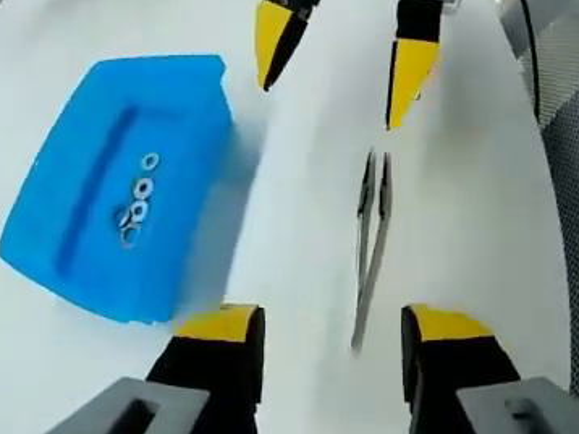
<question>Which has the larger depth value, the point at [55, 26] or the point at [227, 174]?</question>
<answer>the point at [55, 26]</answer>
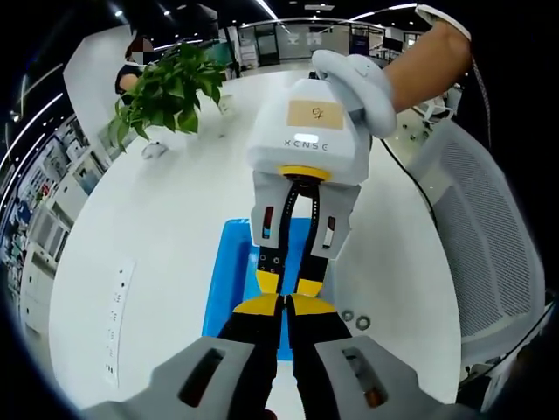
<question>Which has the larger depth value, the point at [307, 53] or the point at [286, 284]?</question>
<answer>the point at [307, 53]</answer>
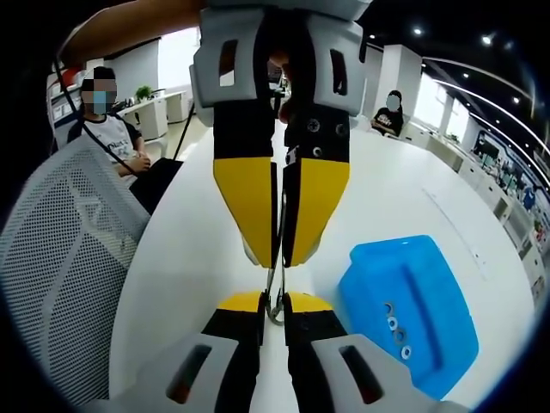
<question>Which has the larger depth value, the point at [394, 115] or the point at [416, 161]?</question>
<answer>the point at [394, 115]</answer>
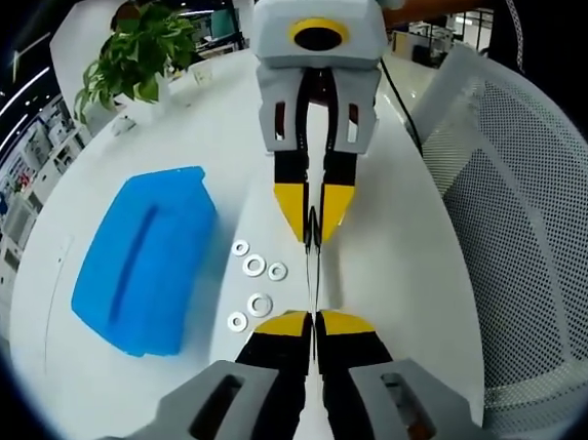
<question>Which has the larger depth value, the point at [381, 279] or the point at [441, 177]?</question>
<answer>the point at [441, 177]</answer>
